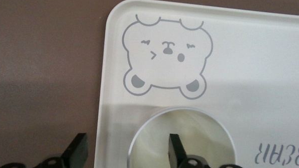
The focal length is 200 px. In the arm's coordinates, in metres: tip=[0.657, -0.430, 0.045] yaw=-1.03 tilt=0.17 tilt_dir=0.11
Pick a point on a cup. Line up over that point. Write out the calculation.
Cup: pixel (149, 153)
Where the gripper would land: (127, 135)
Error right in the image ≈ 0.023 m
Error up in the image ≈ -0.018 m
Image right, in the arm's axes = (cos(yaw), sin(yaw)) = (cos(-1.03), sin(-1.03)) = (0.515, -0.857)
Image up, in the arm's axes = (-sin(yaw), cos(yaw)) = (0.857, 0.515)
Move = error right · image right + error up · image up = 0.023 · (0.515, -0.857) + (-0.018) · (0.857, 0.515) = (-0.004, -0.029) m
Goal = tip + move = (0.657, -0.430) + (-0.004, -0.029) = (0.653, -0.459) m
Length of the move = √((-0.004)² + (-0.029)²) = 0.029 m
Lined up already (within 0.02 m)? 0.029 ≥ 0.02, so no
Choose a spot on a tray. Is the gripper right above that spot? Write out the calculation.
Tray: pixel (258, 53)
Where the gripper would land: (127, 135)
Error right in the image ≈ 0.158 m
Error up in the image ≈ 0.090 m
Image right, in the arm's axes = (cos(yaw), sin(yaw)) = (cos(-1.03), sin(-1.03)) = (0.515, -0.857)
Image up, in the arm's axes = (-sin(yaw), cos(yaw)) = (0.857, 0.515)
Move = error right · image right + error up · image up = 0.158 · (0.515, -0.857) + 0.090 · (0.857, 0.515) = (0.158, -0.089) m
Goal = tip + move = (0.657, -0.430) + (0.158, -0.089) = (0.815, -0.519) m
Length of the move = √(0.158² + (-0.089)²) = 0.181 m
Lined up (within 0.02 m)? 0.181 ≥ 0.02, so no
